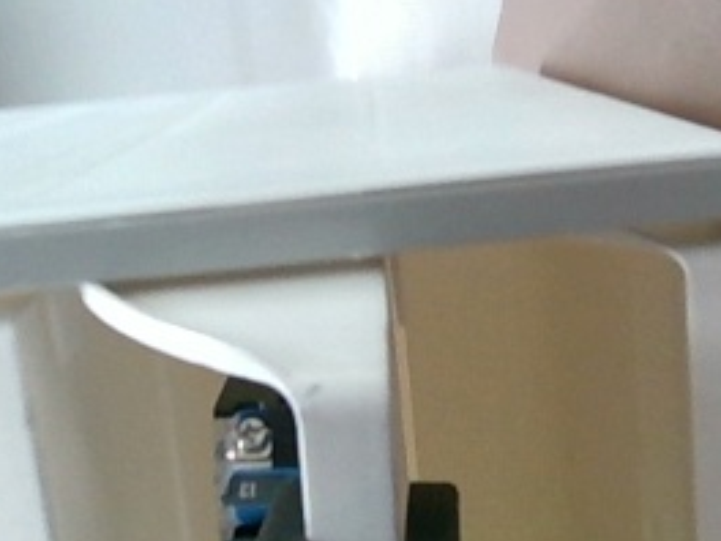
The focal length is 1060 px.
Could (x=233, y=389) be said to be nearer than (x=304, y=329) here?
No

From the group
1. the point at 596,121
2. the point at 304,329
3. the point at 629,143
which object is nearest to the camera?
the point at 304,329

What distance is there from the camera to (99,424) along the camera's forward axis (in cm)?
22.1

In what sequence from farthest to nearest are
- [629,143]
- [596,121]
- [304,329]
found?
[596,121]
[629,143]
[304,329]

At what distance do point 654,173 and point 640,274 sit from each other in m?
0.034

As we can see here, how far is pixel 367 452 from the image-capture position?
14.3 centimetres

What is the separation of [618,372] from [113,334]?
4.15 inches

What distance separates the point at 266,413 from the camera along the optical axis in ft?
0.667

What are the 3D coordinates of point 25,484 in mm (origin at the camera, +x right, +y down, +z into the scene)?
(-61, 39, 202)

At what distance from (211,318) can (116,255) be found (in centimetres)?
2.4

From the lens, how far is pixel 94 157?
0.274m

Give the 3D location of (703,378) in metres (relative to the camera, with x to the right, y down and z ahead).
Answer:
(0.066, 0.020, 0.200)

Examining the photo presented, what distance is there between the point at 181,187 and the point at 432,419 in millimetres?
89

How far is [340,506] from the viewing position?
0.145 m

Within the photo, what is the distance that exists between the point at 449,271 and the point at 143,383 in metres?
0.072

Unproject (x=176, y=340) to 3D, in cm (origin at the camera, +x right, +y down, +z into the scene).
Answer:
(-2.9, 1.1, 17.1)

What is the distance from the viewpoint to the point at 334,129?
0.290m

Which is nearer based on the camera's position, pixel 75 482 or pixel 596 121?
pixel 75 482

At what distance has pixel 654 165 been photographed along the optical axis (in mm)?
181

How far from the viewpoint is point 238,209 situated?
0.181m

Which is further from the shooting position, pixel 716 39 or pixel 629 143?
pixel 716 39

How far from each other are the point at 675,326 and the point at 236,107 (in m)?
0.235

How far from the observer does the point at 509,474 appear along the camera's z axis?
25.0 centimetres
